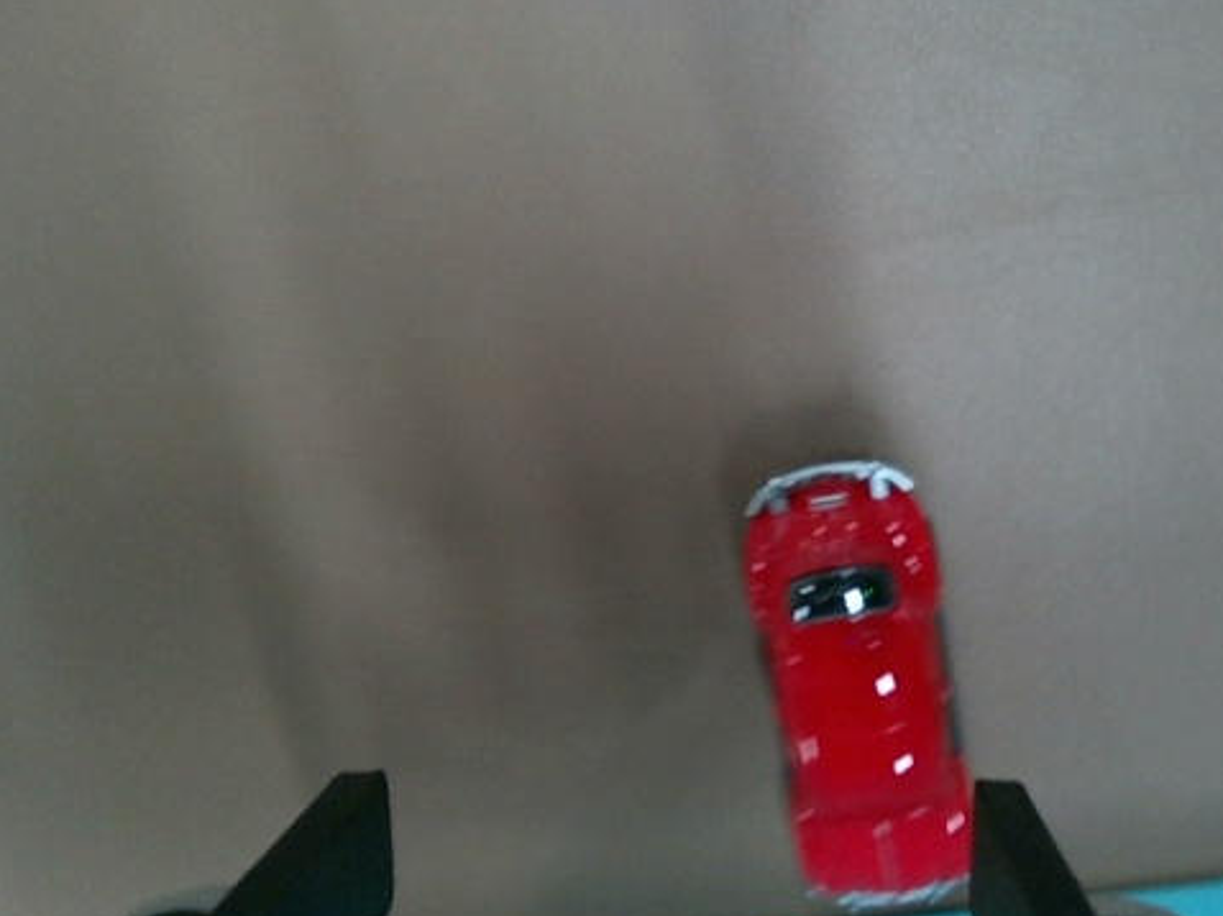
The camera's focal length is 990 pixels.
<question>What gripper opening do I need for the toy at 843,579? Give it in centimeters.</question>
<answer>4.0 cm</answer>
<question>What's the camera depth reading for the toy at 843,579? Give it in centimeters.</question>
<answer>21.3 cm</answer>
